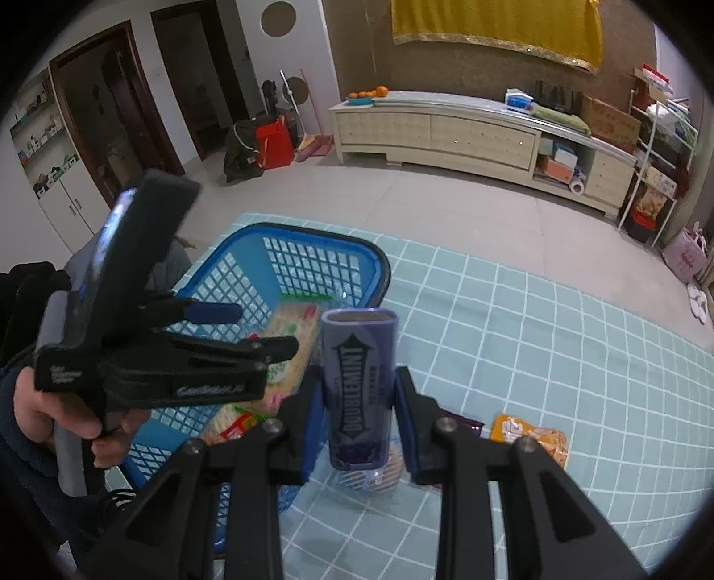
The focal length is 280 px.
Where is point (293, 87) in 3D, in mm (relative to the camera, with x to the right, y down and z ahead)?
(-465, -1526, 1446)

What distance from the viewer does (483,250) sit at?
0.971 meters

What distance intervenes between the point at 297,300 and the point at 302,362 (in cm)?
7.2

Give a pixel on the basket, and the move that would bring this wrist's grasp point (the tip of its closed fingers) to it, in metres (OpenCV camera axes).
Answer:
[357,263], offset (-0.002, -0.069, 0.099)

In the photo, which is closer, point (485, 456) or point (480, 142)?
point (485, 456)

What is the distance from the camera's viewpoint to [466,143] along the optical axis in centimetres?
113.4

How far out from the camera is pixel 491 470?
0.061m

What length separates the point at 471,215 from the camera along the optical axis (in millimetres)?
1097

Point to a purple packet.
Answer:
(464, 422)

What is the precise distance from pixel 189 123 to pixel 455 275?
3.129 m

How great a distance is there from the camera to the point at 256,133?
144.7 centimetres

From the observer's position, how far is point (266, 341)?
0.529 ft

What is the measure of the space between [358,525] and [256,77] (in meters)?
2.401

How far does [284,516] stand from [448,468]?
0.766 ft

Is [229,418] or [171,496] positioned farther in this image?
[229,418]

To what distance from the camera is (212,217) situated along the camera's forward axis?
1.436 metres

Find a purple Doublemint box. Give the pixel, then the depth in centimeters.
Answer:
(359, 384), 10.3 centimeters

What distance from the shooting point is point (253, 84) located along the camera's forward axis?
220.2cm

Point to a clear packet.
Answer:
(371,478)

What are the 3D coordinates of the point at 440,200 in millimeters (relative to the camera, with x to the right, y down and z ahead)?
(383, -482, 1185)

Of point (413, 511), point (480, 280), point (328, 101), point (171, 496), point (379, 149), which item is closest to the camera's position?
point (171, 496)
